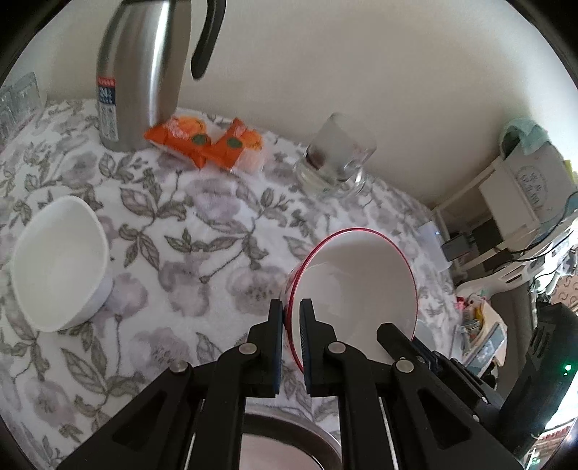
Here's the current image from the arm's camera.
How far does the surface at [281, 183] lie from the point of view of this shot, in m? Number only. 0.316
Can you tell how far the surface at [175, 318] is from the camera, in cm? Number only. 18.4
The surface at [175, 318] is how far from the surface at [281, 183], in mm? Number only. 231
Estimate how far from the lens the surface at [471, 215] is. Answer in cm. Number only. 55.3
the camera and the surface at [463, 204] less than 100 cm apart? Yes
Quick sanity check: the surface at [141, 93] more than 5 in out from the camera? Yes
